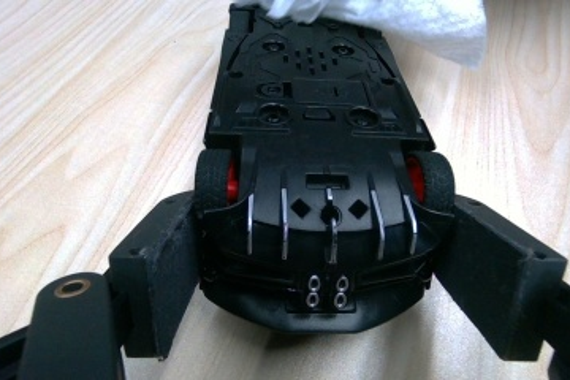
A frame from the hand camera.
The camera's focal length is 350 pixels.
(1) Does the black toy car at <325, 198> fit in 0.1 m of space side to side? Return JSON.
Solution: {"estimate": true}
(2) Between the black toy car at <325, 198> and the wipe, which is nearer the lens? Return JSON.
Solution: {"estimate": "black toy car"}
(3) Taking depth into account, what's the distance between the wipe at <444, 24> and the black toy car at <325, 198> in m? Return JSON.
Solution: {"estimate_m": 0.10}
